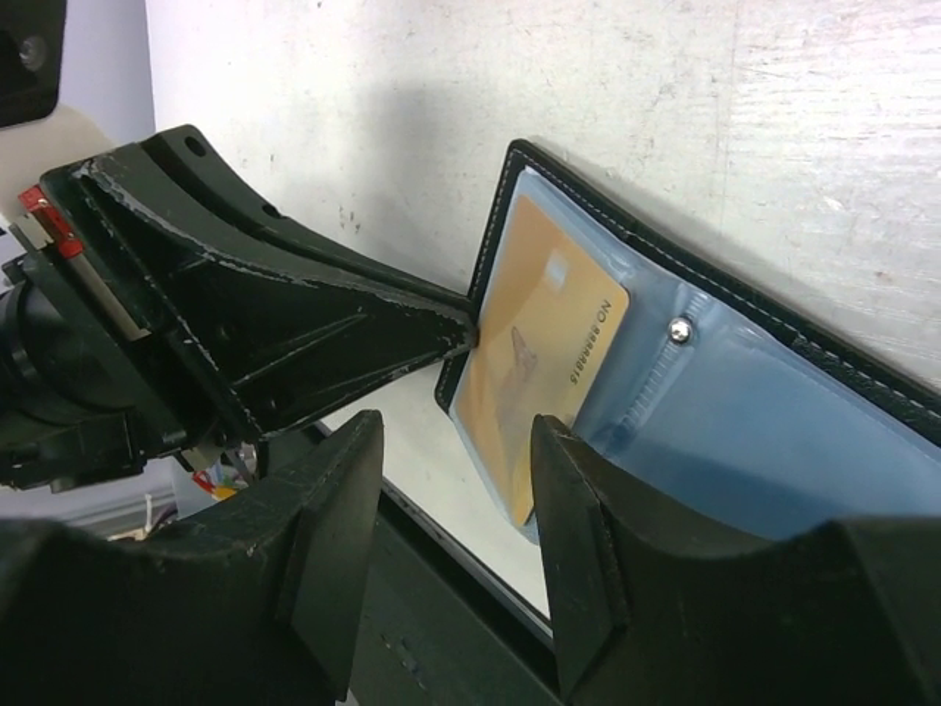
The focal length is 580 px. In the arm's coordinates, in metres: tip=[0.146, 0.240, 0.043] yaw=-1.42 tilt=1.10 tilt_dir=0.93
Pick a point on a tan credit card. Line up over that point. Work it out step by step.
Tan credit card: pixel (553, 312)
Where the gripper would land: (543, 404)
Error right in the image ≈ 0.002 m
Error up in the image ≈ 0.027 m
Image right, in the arm's axes = (cos(yaw), sin(yaw)) = (cos(-1.42), sin(-1.42)) = (0.150, -0.989)
Image up, in the arm's axes = (-sin(yaw), cos(yaw)) = (0.989, 0.150)
Move = error right × image right + error up × image up = 0.002 × (0.150, -0.989) + 0.027 × (0.989, 0.150) = (0.027, 0.002) m
Target = tip + move = (0.146, 0.240) + (0.027, 0.002) = (0.173, 0.242) m
Distance to move = √(0.027² + 0.002²) = 0.027 m
Lined up before moving (within 0.02 m)? 0.027 ≥ 0.02, so no
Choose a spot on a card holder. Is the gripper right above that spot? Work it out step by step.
Card holder: pixel (775, 430)
Where the gripper would land: (543, 404)
Error right in the image ≈ 0.064 m
Error up in the image ≈ 0.009 m, ignoring height (the point only appears below the landing spot because of the viewpoint)
Image right, in the arm's axes = (cos(yaw), sin(yaw)) = (cos(-1.42), sin(-1.42)) = (0.150, -0.989)
Image up, in the arm's axes = (-sin(yaw), cos(yaw)) = (0.989, 0.150)
Move = error right × image right + error up × image up = 0.064 × (0.150, -0.989) + 0.009 × (0.989, 0.150) = (0.019, -0.062) m
Target = tip + move = (0.146, 0.240) + (0.019, -0.062) = (0.165, 0.178) m
Distance to move = √(0.019² + (-0.062)²) = 0.065 m
Lined up (within 0.02 m)? 0.065 ≥ 0.02, so no
